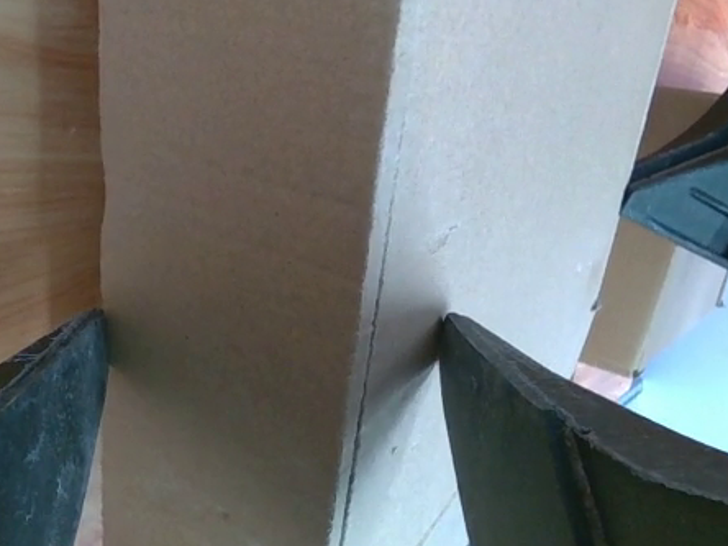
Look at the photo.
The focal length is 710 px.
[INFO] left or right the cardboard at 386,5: Right
